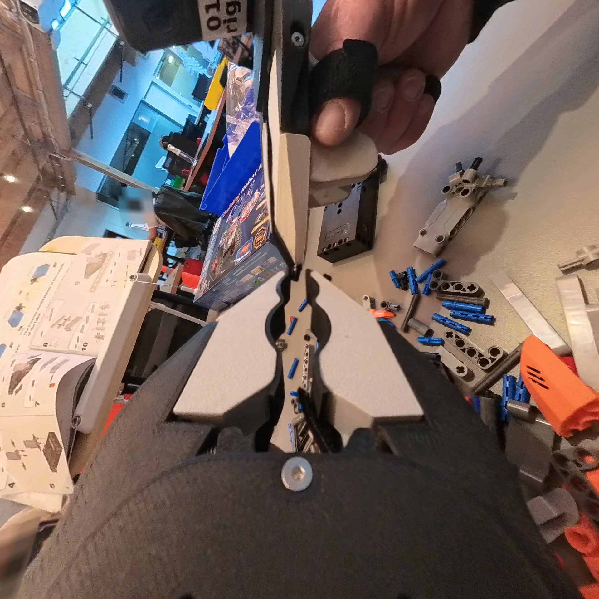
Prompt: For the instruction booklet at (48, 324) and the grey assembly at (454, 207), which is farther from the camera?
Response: instruction booklet

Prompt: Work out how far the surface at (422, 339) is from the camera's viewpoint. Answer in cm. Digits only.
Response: 17.5

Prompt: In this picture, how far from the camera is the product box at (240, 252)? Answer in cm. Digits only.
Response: 38.5

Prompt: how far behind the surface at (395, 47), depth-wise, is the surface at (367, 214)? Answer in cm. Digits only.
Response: 11.7

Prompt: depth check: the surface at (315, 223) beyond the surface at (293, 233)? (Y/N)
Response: Y

